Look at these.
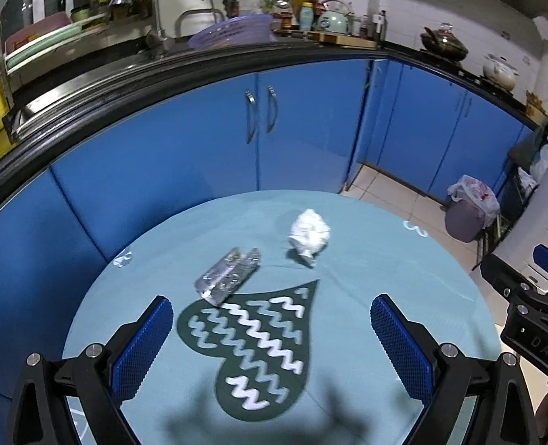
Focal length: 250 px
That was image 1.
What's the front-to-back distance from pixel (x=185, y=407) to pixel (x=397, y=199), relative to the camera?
116.6 cm
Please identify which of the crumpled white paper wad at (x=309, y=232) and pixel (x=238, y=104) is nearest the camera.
The crumpled white paper wad at (x=309, y=232)
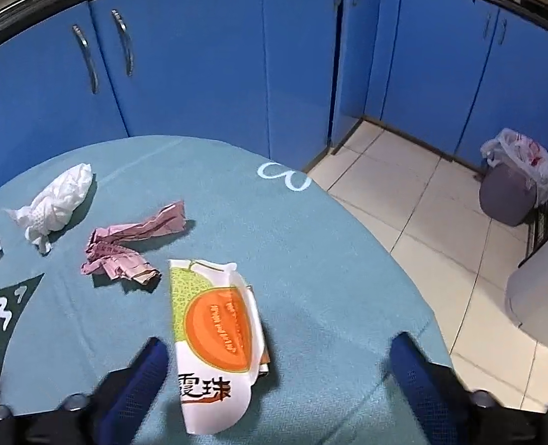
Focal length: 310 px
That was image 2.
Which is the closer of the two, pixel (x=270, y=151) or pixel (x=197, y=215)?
Pixel (x=197, y=215)
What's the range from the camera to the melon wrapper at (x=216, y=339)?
11.0 cm
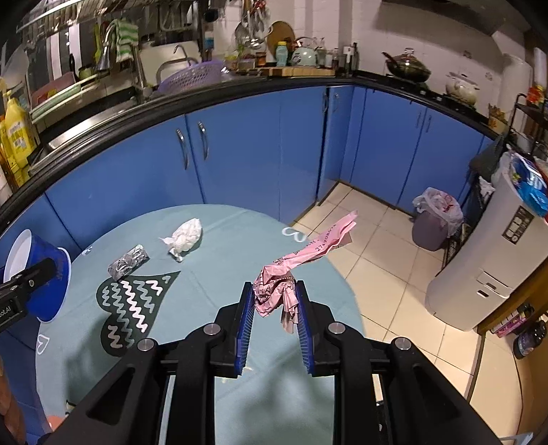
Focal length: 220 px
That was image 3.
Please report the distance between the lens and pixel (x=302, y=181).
108.3 cm
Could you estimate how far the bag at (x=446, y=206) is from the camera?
96.0 cm
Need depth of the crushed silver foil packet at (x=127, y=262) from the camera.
28.6 cm
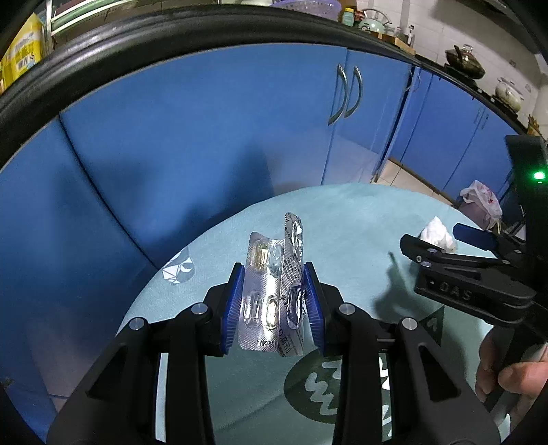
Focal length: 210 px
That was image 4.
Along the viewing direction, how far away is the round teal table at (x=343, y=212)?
21.9 cm
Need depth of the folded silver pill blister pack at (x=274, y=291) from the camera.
10.8 cm
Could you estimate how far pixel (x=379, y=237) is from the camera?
19.8 cm
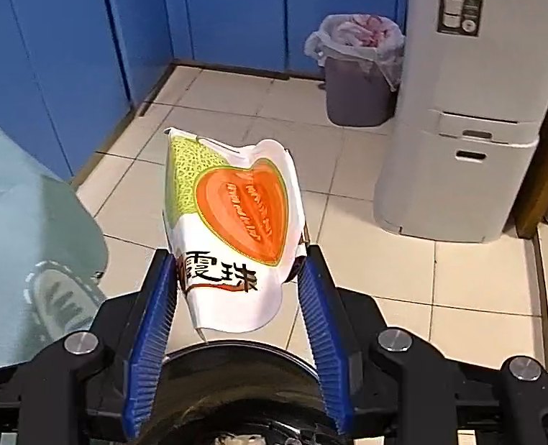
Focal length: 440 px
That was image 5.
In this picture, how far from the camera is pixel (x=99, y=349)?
7.5 cm
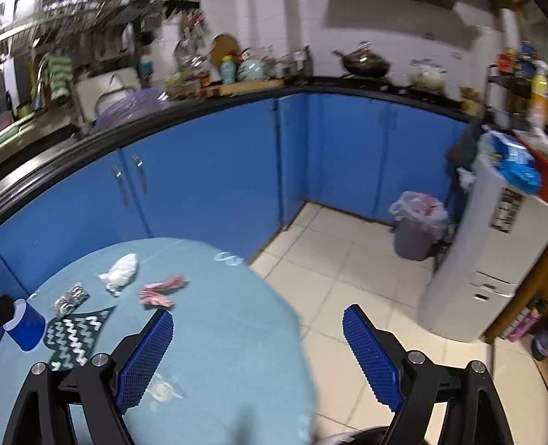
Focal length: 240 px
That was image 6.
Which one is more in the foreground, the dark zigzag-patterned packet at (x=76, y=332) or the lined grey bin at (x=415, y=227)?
The dark zigzag-patterned packet
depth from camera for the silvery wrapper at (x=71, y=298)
26.9 cm
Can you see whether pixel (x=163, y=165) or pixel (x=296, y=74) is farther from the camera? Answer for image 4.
Pixel (x=296, y=74)
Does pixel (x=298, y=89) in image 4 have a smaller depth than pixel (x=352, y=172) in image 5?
Yes
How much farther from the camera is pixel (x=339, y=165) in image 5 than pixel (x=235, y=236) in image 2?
108.2 cm
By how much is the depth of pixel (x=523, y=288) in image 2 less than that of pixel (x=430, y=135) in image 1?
44.3 cm
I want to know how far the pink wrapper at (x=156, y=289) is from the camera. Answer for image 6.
30.1 cm
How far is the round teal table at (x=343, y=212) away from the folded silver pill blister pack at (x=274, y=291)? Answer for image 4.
14.1 cm
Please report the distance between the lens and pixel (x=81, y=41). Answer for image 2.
30.9 cm
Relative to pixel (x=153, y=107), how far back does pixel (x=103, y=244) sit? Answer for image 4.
2.1 cm
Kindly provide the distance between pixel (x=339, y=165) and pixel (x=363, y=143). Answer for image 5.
13.3 cm
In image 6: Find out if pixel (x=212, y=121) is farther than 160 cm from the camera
No
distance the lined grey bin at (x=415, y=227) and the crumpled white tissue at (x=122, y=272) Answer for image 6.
119.7 cm
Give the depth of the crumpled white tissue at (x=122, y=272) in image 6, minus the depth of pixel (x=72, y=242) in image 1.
7.0 cm
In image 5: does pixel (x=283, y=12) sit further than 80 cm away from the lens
Yes
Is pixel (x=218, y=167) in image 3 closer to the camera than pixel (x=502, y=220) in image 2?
Yes
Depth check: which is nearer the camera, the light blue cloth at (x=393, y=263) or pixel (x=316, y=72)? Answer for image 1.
The light blue cloth at (x=393, y=263)
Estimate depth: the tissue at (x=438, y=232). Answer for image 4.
16.8 cm
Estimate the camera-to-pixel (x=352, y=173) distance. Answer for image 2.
114.5 cm
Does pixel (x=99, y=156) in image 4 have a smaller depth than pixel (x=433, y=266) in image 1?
Yes
